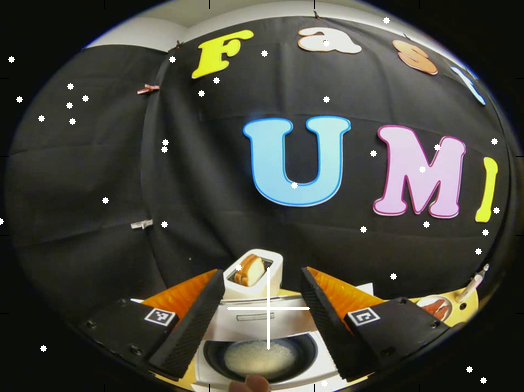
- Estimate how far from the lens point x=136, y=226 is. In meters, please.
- 0.630 m
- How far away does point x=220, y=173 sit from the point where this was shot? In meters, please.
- 0.577 m
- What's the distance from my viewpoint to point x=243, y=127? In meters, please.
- 0.518 m
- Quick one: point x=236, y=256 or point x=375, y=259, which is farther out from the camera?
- Point x=236, y=256
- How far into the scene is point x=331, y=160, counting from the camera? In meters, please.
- 0.446 m
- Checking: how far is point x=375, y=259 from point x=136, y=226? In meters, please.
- 0.952 m
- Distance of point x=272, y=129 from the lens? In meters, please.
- 0.485 m
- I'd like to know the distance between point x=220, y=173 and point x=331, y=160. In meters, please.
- 0.358 m
